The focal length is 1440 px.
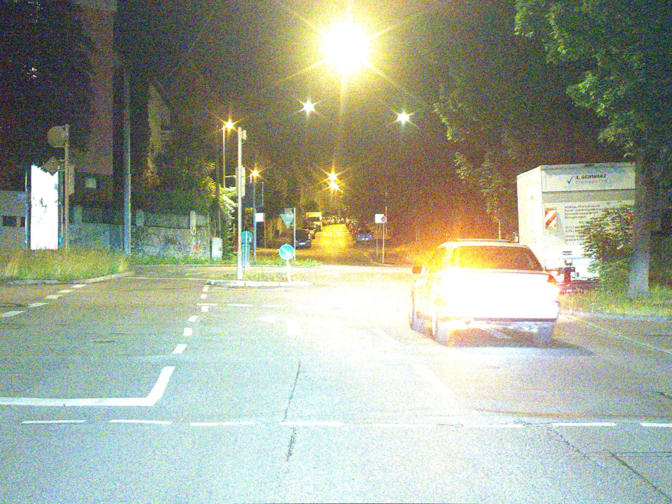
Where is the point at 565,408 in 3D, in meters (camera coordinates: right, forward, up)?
(2.06, 12.90, -1.40)

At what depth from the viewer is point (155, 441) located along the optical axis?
1059cm

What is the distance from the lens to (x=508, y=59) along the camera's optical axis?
42991 mm

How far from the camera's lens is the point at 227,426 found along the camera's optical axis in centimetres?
1144

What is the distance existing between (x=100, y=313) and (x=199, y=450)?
15.4 metres

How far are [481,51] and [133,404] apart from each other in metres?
33.1

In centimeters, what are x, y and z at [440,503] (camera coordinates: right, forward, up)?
(60, 821, -143)

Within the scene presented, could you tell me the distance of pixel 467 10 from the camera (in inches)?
1686

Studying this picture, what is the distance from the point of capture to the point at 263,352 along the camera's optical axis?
18142 millimetres

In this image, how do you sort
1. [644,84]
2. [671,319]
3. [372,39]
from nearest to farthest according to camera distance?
[671,319]
[644,84]
[372,39]

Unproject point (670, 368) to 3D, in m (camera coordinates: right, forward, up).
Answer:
(3.93, 16.83, -1.35)

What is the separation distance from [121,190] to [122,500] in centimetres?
6560

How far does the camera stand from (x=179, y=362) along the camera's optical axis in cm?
1680

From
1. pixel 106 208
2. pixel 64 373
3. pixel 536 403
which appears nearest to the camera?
pixel 536 403

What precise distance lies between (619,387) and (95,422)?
588 cm

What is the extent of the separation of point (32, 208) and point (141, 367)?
4967 centimetres

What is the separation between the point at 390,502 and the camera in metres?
8.29

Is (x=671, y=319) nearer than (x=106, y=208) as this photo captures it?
Yes

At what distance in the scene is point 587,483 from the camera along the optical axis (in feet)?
29.1

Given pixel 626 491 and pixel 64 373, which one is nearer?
pixel 626 491

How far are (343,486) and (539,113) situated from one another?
113 ft

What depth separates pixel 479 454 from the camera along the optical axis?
33.1ft

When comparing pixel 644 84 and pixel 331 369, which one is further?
pixel 644 84
